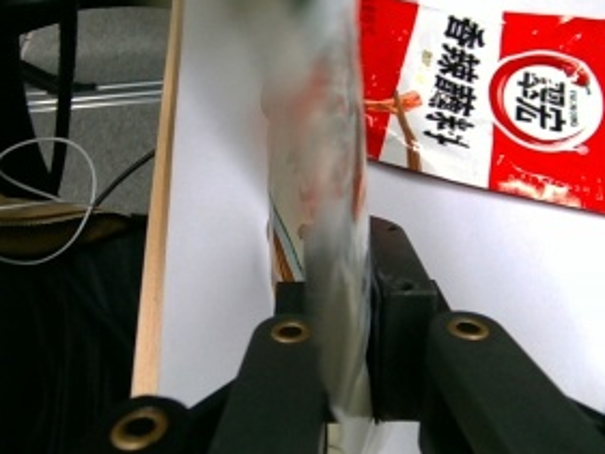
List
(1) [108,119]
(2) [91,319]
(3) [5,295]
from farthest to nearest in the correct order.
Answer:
(1) [108,119] → (2) [91,319] → (3) [5,295]

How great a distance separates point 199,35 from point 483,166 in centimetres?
21.1

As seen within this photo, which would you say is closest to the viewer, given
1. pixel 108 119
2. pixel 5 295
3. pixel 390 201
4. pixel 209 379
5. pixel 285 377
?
pixel 285 377

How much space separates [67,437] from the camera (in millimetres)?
247

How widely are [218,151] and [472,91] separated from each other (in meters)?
0.15

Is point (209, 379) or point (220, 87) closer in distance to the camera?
point (209, 379)

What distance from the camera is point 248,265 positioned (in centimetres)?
22.6

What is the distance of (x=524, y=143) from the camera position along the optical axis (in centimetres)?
25.6

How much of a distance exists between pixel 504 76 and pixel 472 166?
8.1 cm

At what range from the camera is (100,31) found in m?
1.42

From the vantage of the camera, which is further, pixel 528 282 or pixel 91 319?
pixel 91 319

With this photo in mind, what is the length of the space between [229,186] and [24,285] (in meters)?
0.15

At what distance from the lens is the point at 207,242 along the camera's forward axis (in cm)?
23.4

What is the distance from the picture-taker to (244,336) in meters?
0.21

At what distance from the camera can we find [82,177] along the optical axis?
1082mm

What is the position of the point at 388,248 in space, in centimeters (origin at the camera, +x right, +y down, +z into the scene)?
(1.8, 0.4, 9.5)

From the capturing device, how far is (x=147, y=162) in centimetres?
110.6

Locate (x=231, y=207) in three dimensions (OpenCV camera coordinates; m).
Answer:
(-0.037, -0.010, 0.244)

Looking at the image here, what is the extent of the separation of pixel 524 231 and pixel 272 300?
12.7 cm

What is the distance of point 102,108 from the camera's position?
122.4 centimetres

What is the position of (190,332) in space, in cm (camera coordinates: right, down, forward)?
(-5.0, 4.7, 20.9)

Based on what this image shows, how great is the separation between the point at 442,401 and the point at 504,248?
175 millimetres

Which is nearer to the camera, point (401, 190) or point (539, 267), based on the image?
point (539, 267)
